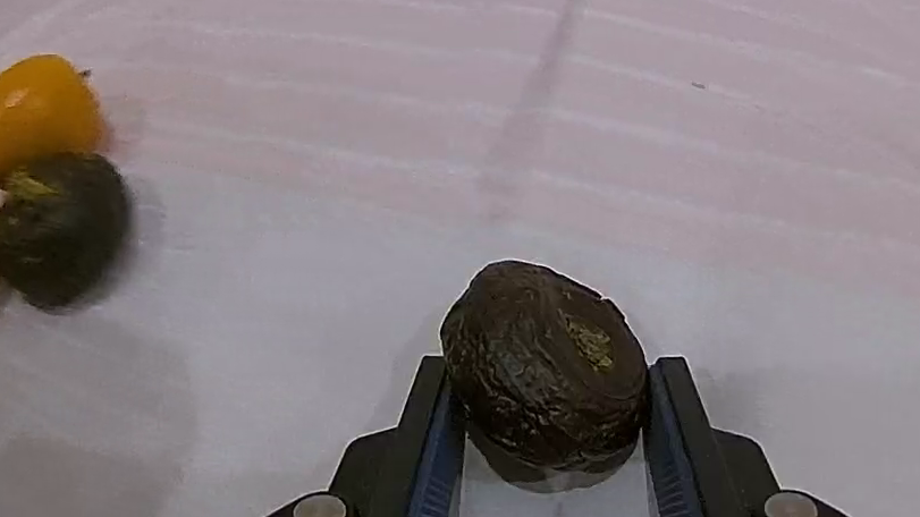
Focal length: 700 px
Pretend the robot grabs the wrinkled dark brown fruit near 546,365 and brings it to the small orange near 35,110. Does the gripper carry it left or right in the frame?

left

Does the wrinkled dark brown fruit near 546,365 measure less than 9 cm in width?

yes

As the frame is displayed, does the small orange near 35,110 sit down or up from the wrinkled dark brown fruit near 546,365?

up

